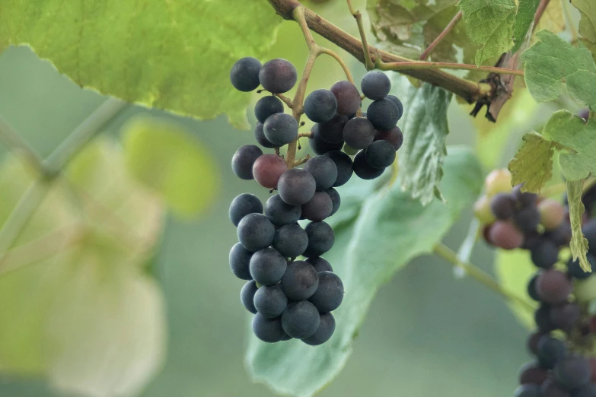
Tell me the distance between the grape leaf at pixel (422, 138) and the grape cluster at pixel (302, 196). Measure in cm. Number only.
13.2

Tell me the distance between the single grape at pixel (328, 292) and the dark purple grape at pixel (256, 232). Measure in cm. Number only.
3.7

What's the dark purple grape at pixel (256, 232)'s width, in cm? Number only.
1.4

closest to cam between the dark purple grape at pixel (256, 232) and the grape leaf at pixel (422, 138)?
dark purple grape

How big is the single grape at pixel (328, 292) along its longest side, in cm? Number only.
1.5

